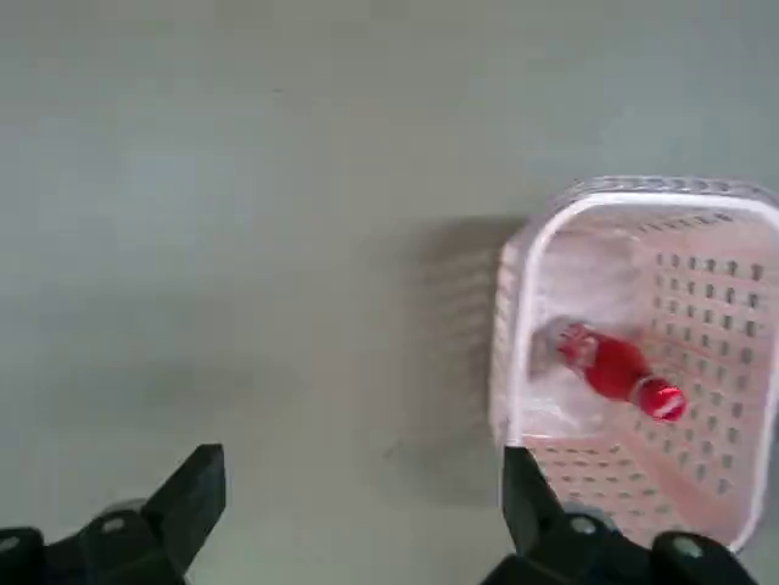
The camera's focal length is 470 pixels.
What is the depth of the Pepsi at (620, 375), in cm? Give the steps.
Actual size ≈ 4.8 cm
Edges: (611, 399), (633, 346)
Size in the image = √((633 - 611)² + (399 - 346)²) = 57 px
Distance from the camera = focal length × actual size / size in the image = 470 × 4.8 / 57 = 39.6 cm
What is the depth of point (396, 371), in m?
0.512
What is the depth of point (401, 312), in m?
0.501
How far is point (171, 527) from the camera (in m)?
0.108
